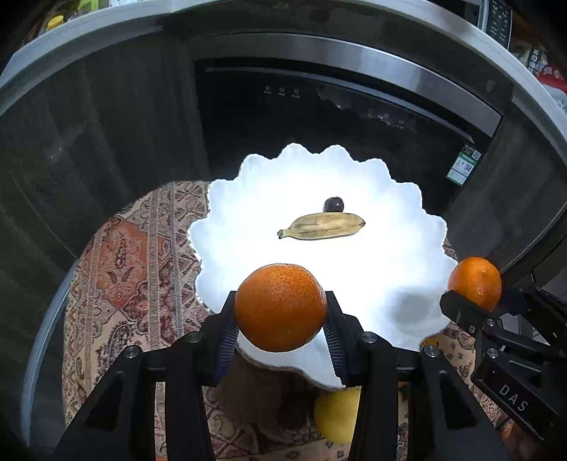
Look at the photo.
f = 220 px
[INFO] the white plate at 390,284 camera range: 0.235m
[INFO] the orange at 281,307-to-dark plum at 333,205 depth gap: 0.185m
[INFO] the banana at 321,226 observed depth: 0.249m
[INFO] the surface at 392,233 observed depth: 0.267m
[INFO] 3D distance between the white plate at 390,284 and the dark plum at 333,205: 0.123m
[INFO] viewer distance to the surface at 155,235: 0.266m
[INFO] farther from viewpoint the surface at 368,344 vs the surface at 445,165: The surface at 445,165
